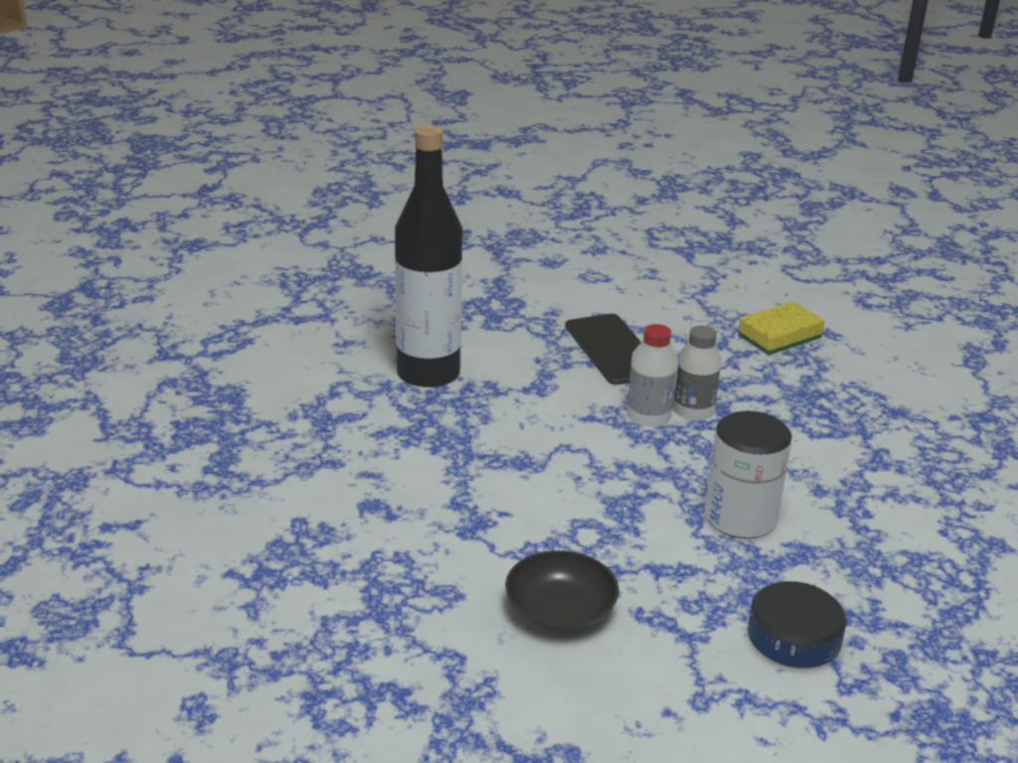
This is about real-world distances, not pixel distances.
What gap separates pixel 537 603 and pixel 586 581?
0.05 m

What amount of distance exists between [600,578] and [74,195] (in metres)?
1.13

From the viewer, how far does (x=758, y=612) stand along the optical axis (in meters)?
1.20

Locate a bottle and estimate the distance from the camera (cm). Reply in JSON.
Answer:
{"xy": [428, 273], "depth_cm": 148.4}

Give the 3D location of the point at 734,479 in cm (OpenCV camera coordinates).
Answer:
(21.9, 9.5, 130.5)

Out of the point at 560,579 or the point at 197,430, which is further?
the point at 197,430

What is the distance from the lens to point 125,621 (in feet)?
3.97

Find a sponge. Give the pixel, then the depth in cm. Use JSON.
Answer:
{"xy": [780, 328], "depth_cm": 165.5}

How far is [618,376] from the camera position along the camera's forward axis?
1.58m

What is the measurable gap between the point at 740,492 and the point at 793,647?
187mm

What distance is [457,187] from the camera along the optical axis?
205.3 cm

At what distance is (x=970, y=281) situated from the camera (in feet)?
6.03

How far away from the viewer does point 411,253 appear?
147.6cm

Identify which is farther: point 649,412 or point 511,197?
point 511,197

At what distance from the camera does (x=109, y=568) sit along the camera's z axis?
127.1 cm

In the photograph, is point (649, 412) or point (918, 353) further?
point (918, 353)

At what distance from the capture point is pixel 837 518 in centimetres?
137.5

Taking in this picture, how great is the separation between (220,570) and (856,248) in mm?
1067

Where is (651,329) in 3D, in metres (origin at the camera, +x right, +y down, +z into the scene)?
(0.156, -0.057, 1.472)
